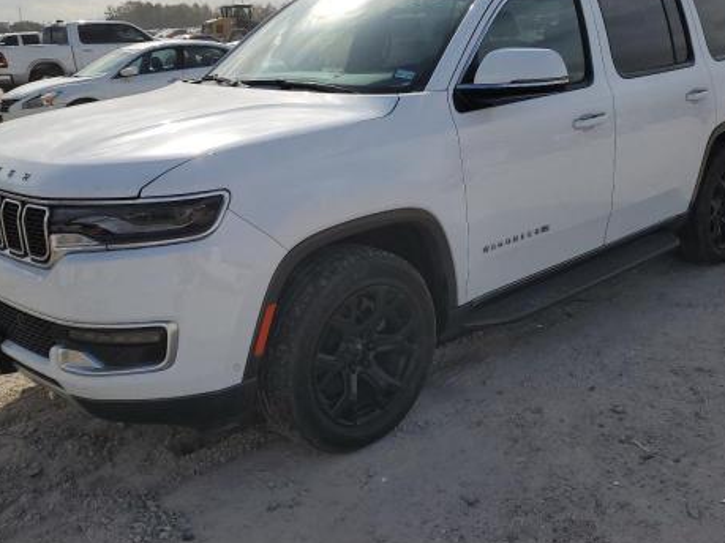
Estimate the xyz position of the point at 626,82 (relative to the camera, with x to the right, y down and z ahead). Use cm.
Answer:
(140, -101, 405)

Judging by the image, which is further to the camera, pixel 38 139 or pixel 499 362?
pixel 499 362

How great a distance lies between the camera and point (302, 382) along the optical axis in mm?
2892

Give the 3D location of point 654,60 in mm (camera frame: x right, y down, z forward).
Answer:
(1664, -1201, 4319)

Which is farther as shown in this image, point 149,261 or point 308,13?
point 308,13

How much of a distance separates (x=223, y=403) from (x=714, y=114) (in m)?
3.66

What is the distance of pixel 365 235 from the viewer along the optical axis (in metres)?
3.16

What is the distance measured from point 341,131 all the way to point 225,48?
10.7 metres

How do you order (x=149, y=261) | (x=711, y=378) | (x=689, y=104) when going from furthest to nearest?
1. (x=689, y=104)
2. (x=711, y=378)
3. (x=149, y=261)

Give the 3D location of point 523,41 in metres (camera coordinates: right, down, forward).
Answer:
(0.76, -1.09, 3.60)

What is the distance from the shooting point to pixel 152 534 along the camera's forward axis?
2.85 metres

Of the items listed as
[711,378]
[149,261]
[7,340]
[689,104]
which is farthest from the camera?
[689,104]

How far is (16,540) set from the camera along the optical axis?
9.27 feet

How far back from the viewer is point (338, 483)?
10.1 ft

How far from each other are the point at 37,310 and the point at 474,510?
1.72 m

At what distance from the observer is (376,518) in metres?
2.87

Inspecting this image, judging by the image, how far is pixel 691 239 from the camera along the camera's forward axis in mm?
5046

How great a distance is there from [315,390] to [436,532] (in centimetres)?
68

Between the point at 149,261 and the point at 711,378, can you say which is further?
the point at 711,378

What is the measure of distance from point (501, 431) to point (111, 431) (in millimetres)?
1729

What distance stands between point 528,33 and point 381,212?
1343 mm

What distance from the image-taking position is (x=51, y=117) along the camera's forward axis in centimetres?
343

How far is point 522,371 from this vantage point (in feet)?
12.9
